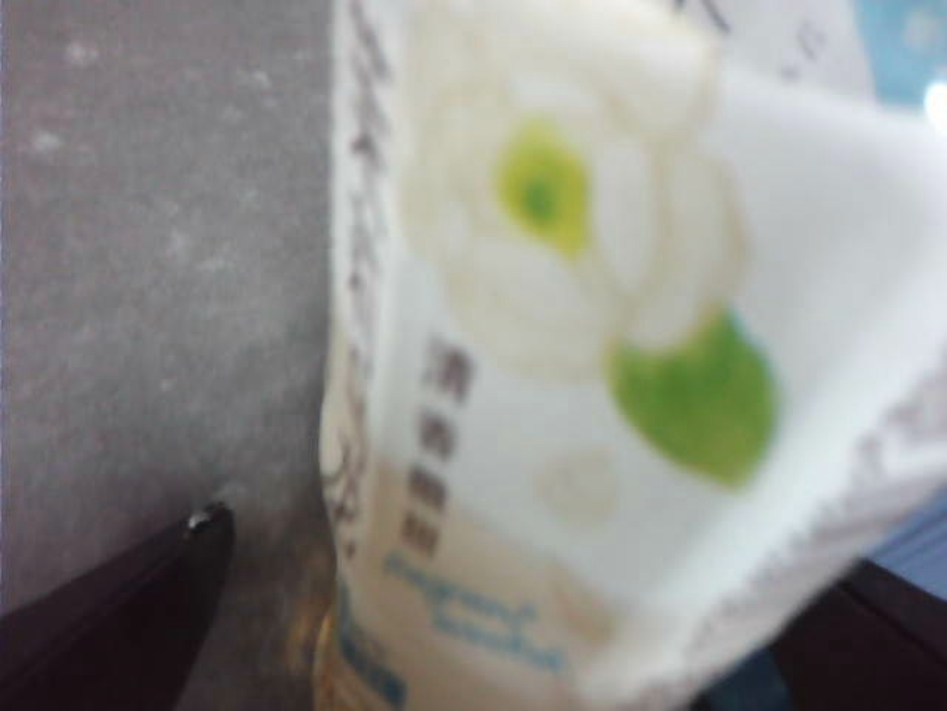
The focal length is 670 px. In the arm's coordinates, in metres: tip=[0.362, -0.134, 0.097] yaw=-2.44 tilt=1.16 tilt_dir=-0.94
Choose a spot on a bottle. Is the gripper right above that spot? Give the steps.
Bottle: at (592, 371)
Where the gripper would land: (489, 517)
Offset right in the image ≈ 0.014 m
Offset up in the image ≈ 0.012 m
Image right, in the arm's axes = (cos(yaw), sin(yaw)) = (cos(-2.44), sin(-2.44)) = (-0.764, -0.645)
Image up, in the arm's axes = (-sin(yaw), cos(yaw)) = (0.645, -0.764)
Move = offset right * image right + offset up * image up = 0.014 * (-0.764, -0.645) + 0.012 * (0.645, -0.764) = (-0.003, -0.018) m
Target = tip + move = (0.362, -0.134) + (-0.003, -0.018) = (0.359, -0.152) m
Length of the move = sqrt((-0.003)^2 + (-0.018)^2) = 0.018 m
Lined up (within 0.02 m)? 0.018 < 0.02, so yes
